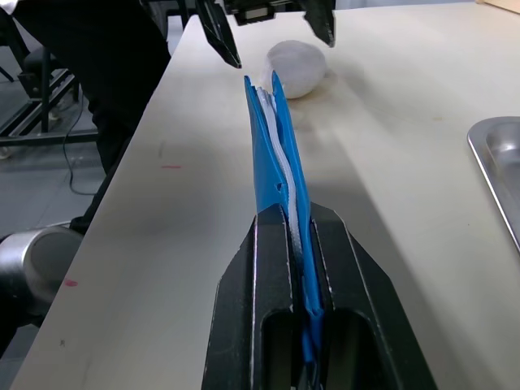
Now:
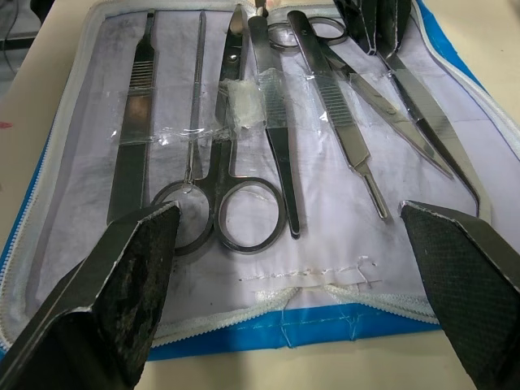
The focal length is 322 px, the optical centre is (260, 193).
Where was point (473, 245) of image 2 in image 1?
on the gripper
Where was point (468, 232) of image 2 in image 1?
on the gripper
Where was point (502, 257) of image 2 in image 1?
on the gripper
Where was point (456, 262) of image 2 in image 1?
on the gripper
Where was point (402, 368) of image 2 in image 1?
out of view
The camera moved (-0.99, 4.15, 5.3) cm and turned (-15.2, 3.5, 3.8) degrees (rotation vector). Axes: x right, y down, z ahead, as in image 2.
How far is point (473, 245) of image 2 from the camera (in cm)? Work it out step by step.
Same point in image 1: it moves with the camera, so can't triangulate
Depth by eye ≈ 6.6 cm
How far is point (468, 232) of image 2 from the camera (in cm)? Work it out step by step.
Same point in image 1: it moves with the camera, so can't triangulate
Depth by eye ≈ 6.8 cm
